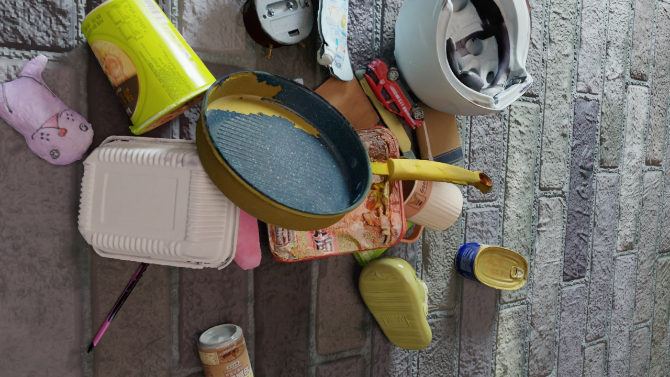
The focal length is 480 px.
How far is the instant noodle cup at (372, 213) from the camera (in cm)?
64.4
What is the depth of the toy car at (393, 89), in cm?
70.4
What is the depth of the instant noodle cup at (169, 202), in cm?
50.3
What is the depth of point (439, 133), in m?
0.769
